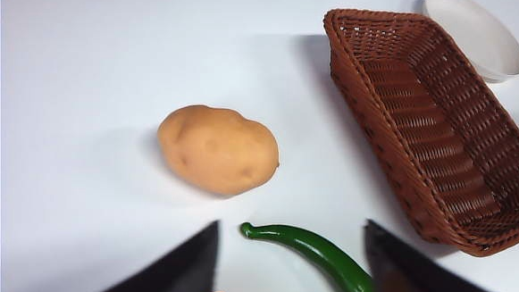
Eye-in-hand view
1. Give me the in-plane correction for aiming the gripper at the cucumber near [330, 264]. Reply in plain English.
Shift 3.0 cm right and 12.0 cm down.
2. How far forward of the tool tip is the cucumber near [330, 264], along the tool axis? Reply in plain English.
15.0 cm in the pointing direction.
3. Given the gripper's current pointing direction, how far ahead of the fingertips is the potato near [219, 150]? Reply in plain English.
15.3 cm along the approach axis.
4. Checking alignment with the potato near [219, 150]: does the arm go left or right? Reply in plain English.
Left, as far as I can tell.
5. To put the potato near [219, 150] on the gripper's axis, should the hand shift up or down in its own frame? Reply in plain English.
Move the gripper down.
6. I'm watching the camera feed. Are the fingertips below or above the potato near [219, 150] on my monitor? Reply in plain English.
The fingertips appear below the potato near [219, 150] in the image.
